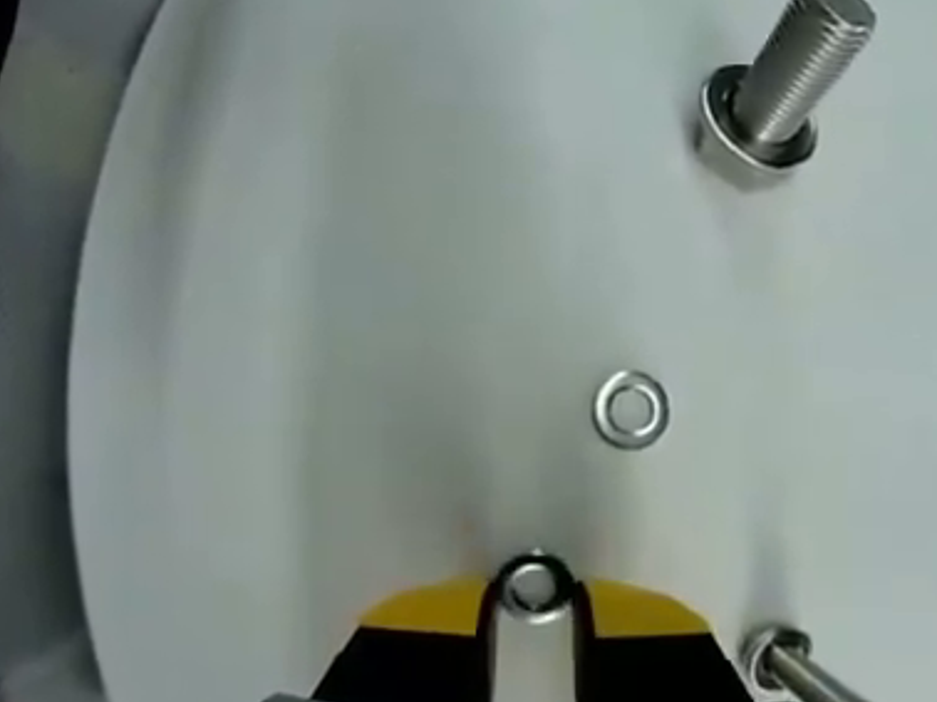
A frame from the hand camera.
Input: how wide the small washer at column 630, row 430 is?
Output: 1.9 centimetres.
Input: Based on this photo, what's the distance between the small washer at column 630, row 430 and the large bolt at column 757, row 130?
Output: 8.6 centimetres.
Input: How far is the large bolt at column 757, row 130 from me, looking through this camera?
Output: 12.0 centimetres.
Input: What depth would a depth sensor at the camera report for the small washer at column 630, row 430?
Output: 12.8 centimetres.
